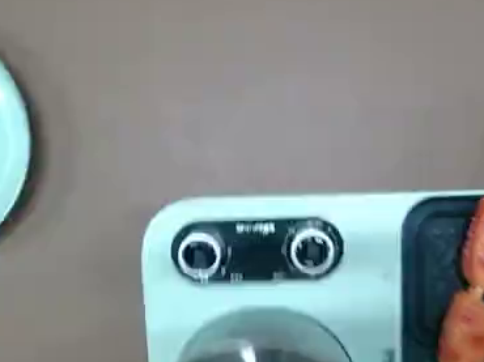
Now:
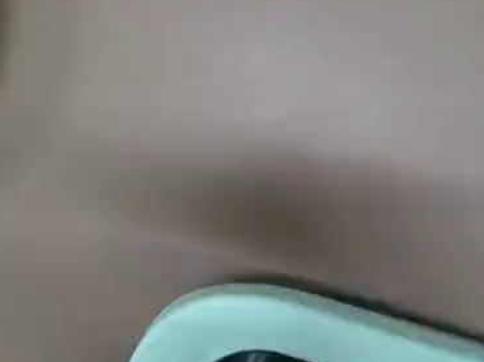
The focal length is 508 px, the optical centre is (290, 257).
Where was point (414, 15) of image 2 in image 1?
[219, 69]
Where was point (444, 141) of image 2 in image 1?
[253, 117]
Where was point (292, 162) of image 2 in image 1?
[191, 149]
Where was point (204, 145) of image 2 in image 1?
[150, 155]
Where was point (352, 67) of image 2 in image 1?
[202, 99]
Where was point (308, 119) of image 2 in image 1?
[191, 128]
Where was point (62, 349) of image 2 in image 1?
[115, 274]
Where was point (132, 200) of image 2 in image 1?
[126, 191]
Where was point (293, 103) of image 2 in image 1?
[182, 123]
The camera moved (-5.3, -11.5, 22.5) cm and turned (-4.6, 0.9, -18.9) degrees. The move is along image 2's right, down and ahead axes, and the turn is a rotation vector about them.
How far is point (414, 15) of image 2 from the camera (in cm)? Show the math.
Same point in image 1: (219, 69)
Lens distortion: small
Without the rotation = (219, 69) rotated by (4.6, -0.9, 18.9) degrees = (282, 7)
Parallax in x = 282 − 414 = -132 px
Pixels from centre = 282 − 290 = -8 px
Depth = (focal length × move right − pixels from centre × move ahead) ÷ parallax = (508 × (-5.3) − (-8) × 22.5) ÷ (-132) = (-2692.4 − (-180)) ÷ (-132) = -2512.4 ÷ (-132) = 19.0 cm
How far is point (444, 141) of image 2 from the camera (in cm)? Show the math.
Same point in image 1: (253, 117)
Lens distortion: small
Without the rotation = (253, 117) rotated by (4.6, -0.9, 18.9) degrees = (299, 67)
Parallax in x = 299 − 444 = -145 px
Pixels from centre = 299 − 290 = 9 px
Depth = (focal length × move right − pixels from centre × move ahead) ÷ parallax = (508 × (-5.3) − 9 × 22.5) ÷ (-145) = (-2692.4 − 202.5) ÷ (-145) = -2894.9 ÷ (-145) = 20.0 cm
